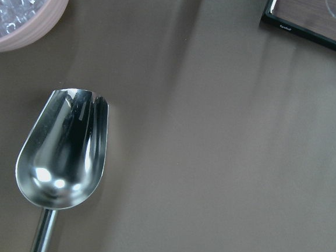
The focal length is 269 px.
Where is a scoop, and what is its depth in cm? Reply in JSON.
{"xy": [64, 155], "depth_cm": 32.2}
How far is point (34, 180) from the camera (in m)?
0.309
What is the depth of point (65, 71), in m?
0.344
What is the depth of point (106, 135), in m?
0.327
